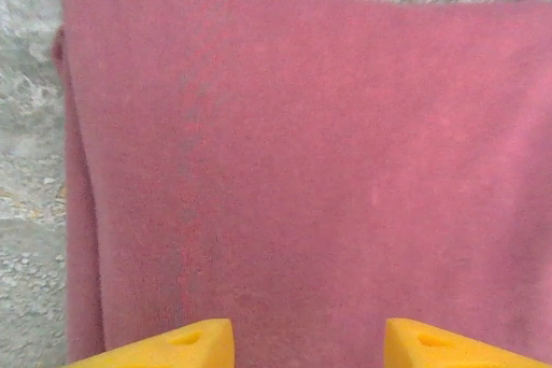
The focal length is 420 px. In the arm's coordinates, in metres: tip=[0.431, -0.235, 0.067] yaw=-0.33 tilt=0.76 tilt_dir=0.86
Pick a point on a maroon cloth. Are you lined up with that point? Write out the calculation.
Maroon cloth: at (305, 167)
Going straight down, the gripper lands at: (264, 328)
Gap right in the picture: about 0.013 m
Gap up in the picture: about 0.052 m
Picture right, in the arm's axes = (cos(yaw), sin(yaw)) = (cos(-0.33), sin(-0.33)) = (0.946, -0.324)
Picture up, in the arm's axes = (-sin(yaw), cos(yaw)) = (0.324, 0.946)
Move = gap right * picture right + gap up * picture up = 0.013 * (0.946, -0.324) + 0.052 * (0.324, 0.946) = (0.029, 0.045) m
Goal = tip + move = (0.431, -0.235) + (0.029, 0.045) = (0.460, -0.190) m
Distance to move = sqrt(0.029^2 + 0.045^2) = 0.054 m
Lined up (within 0.02 m)? 0.054 >= 0.02, so no
